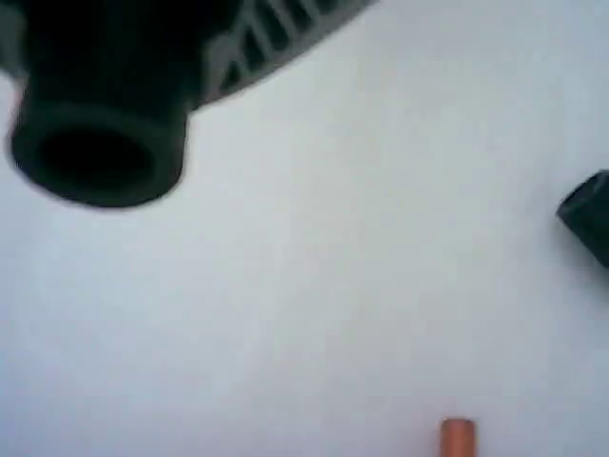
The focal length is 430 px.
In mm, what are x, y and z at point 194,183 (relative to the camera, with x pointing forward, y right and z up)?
(245, -59, 22)

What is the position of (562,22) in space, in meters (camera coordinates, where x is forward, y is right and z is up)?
(0.222, 0.136, 0.103)

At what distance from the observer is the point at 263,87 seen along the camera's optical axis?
0.234m

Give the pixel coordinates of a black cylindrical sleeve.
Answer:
(96, 143)

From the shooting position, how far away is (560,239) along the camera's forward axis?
24.3 cm

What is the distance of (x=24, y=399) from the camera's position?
10.85 inches

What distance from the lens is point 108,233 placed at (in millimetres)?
253

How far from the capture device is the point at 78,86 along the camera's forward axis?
0.060 meters

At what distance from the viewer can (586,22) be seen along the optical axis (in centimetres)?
22.1

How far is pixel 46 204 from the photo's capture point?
9.88 inches

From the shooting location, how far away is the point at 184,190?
0.246 metres
